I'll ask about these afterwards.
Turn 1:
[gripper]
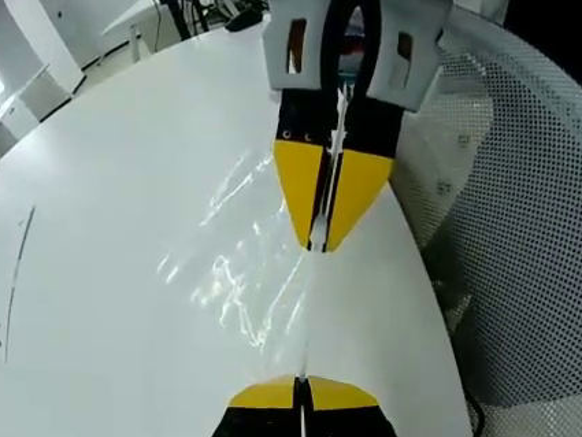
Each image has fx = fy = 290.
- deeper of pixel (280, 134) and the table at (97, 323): table at (97, 323)
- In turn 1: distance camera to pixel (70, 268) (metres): 0.292
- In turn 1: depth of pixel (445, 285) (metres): 0.223
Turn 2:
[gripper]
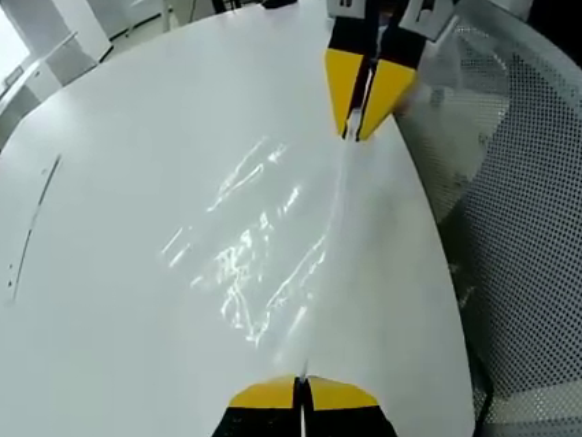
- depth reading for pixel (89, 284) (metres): 0.265
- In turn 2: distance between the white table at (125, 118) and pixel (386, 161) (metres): 0.424
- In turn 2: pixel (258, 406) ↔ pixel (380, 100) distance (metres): 0.148
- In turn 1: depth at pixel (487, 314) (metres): 0.180
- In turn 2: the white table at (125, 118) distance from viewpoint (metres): 0.422
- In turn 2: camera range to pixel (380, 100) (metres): 0.139
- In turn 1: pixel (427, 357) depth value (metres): 0.181
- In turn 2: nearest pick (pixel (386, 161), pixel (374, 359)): pixel (374, 359)
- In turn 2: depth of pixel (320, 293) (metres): 0.221
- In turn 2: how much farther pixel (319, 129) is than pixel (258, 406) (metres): 0.236
